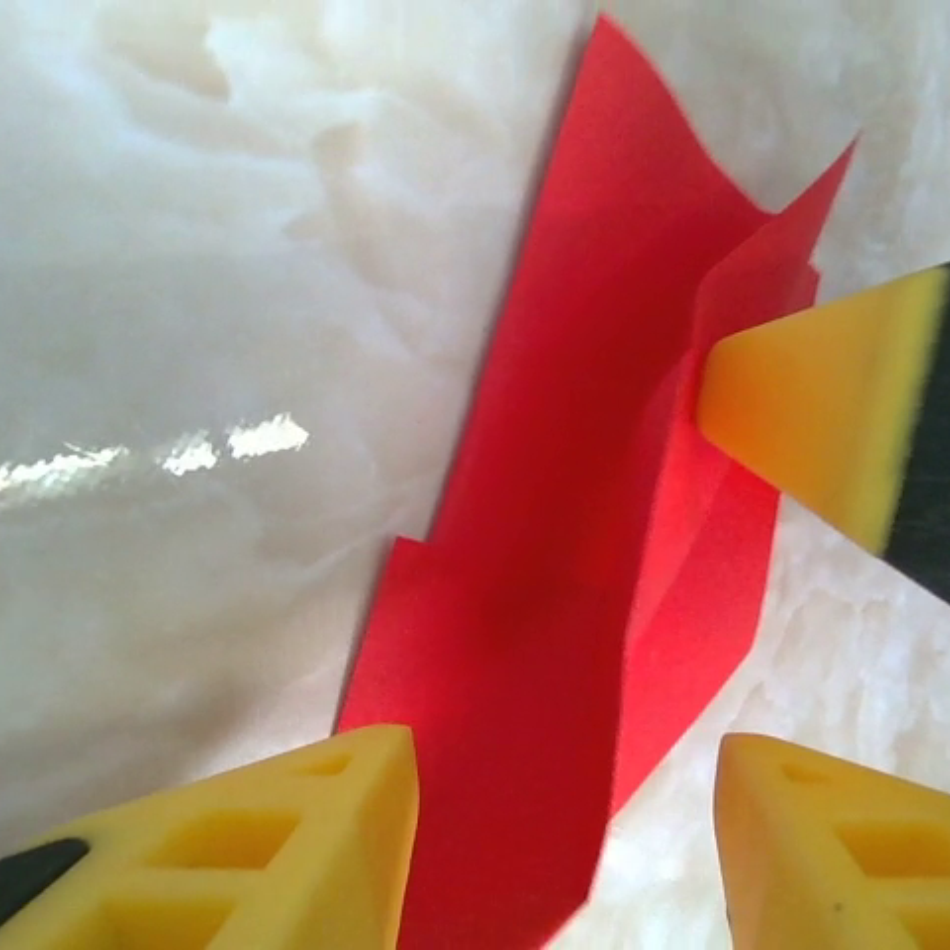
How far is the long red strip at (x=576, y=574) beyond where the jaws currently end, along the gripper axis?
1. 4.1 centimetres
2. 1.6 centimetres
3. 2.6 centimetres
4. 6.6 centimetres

1

